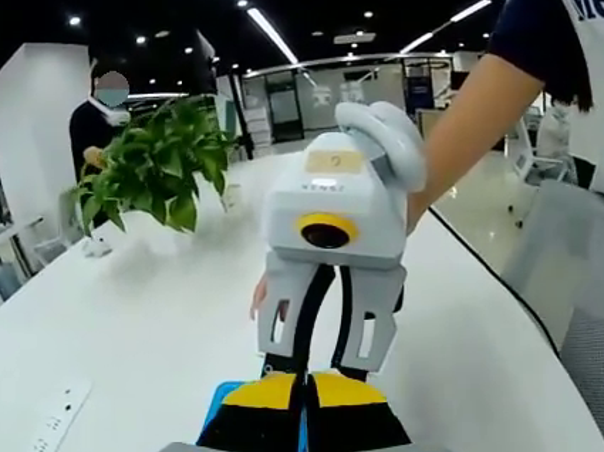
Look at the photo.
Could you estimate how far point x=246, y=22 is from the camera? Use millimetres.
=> 3593
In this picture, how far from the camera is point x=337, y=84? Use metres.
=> 5.046
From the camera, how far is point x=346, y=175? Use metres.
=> 0.141
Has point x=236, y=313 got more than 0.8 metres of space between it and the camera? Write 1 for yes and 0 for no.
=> 0
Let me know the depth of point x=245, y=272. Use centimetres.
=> 52.1
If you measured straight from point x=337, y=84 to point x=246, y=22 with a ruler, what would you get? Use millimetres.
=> 2087
